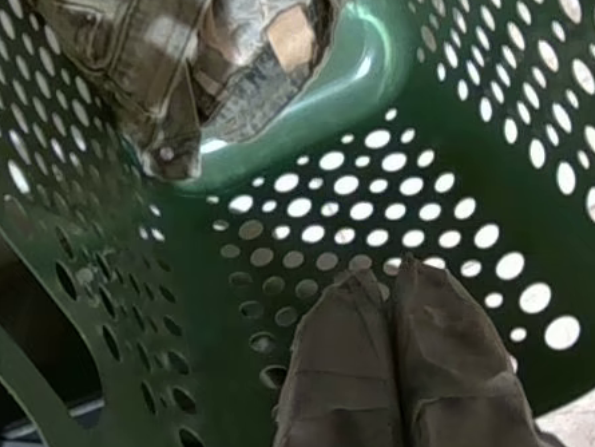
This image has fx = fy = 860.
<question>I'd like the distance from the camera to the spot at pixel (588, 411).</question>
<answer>approximately 0.961 metres</answer>
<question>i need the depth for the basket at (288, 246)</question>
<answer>approximately 0.596 metres</answer>
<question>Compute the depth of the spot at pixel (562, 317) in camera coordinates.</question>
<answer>approximately 0.480 metres</answer>
